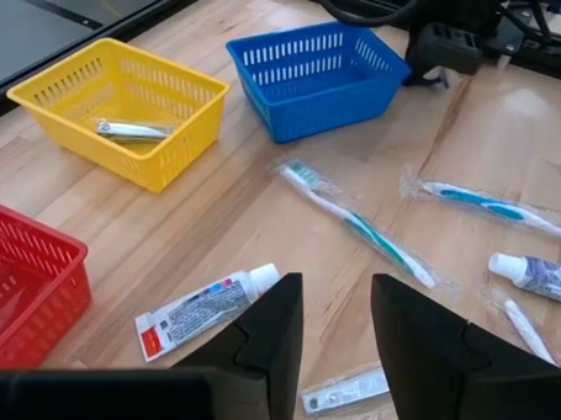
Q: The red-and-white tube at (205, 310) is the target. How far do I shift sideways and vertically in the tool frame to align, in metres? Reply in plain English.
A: Move the gripper 0.077m to the left and 0.092m down.
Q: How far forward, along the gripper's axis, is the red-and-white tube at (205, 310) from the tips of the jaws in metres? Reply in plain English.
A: 0.139m along the approach axis.
